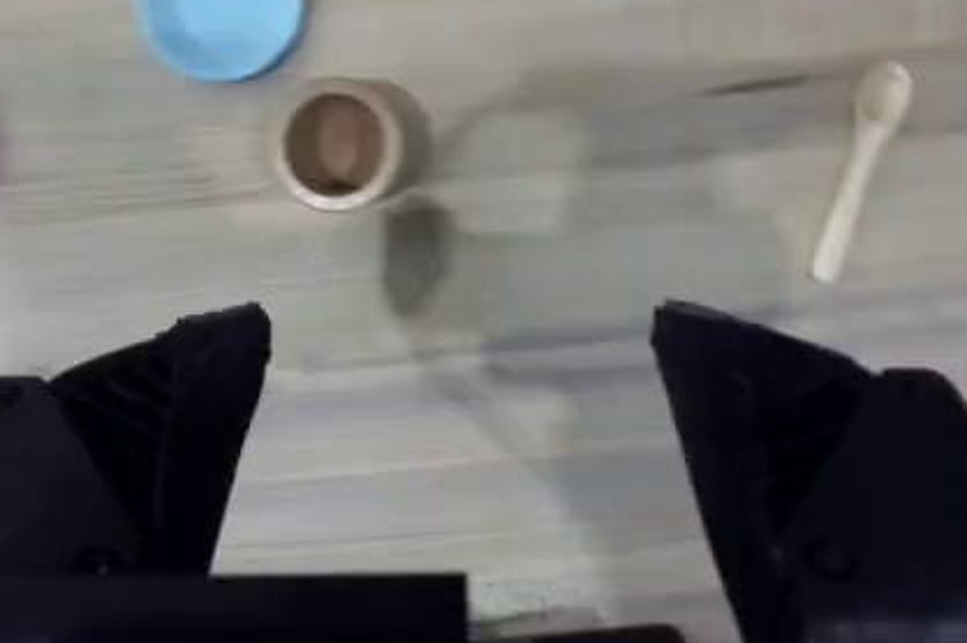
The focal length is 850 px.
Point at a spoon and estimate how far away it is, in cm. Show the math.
Position in the image: (884, 91)
Opposite edges: (812, 275), (897, 62)
Size in pixels = √((897 − 812)² + (275 − 62)²) = 229 px
True size ≈ 11.0 cm
Depth = focal length × true size ÷ size in pixels = 850 × 11.0 ÷ 229 = 40.8 cm
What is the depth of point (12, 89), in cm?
42.0
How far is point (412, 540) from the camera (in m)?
0.443
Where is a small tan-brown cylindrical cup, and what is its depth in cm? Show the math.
Position in the image: (348, 151)
Opposite edges: (350, 79), (350, 209)
Size in pixels = 209 − 79 = 130 px
True size ≈ 5.5 cm
Depth = focal length × true size ÷ size in pixels = 850 × 5.5 ÷ 130 = 36.0 cm
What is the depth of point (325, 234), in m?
0.426
